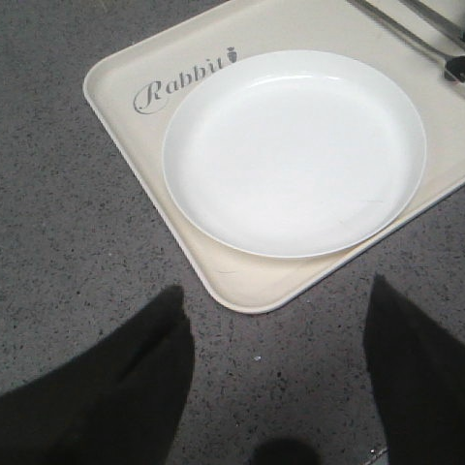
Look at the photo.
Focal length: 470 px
### width of the plate? (Unit: cm) Use a full sentence.
The real-world width of the plate is close to 18.3 centimetres.

### How much distance separates the camera from the plate? (Unit: cm) Use a full sentence.
The range from the camera to the plate is 35.2 centimetres.

